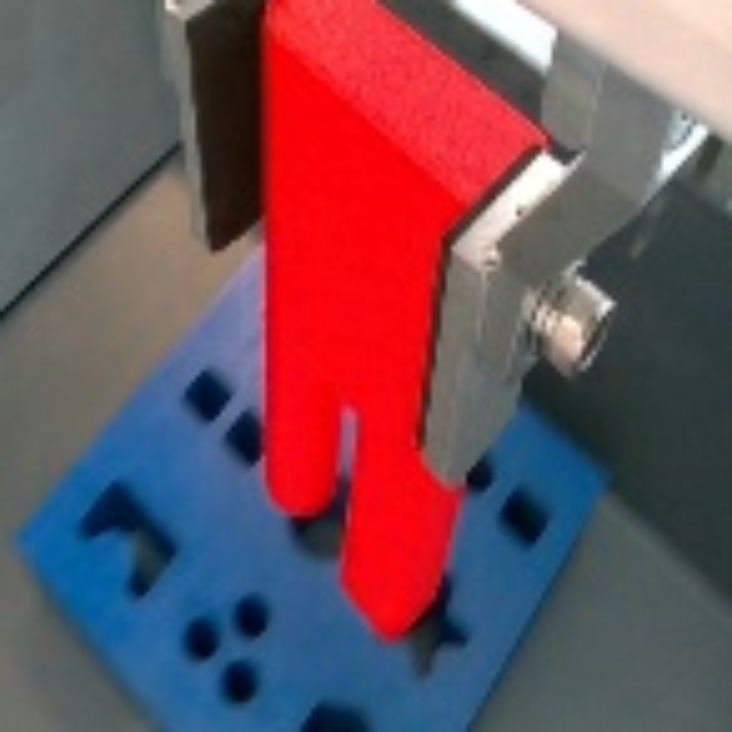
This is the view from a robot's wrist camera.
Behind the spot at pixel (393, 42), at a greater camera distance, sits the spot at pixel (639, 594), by 33 centimetres.
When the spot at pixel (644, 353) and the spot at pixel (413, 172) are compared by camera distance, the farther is the spot at pixel (644, 353).
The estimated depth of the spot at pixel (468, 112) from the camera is 12 centimetres.
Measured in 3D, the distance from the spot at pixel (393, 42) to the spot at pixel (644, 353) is 35 centimetres.
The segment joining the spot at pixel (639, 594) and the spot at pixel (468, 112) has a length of 39 centimetres.
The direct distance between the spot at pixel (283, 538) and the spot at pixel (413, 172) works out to 31 centimetres.
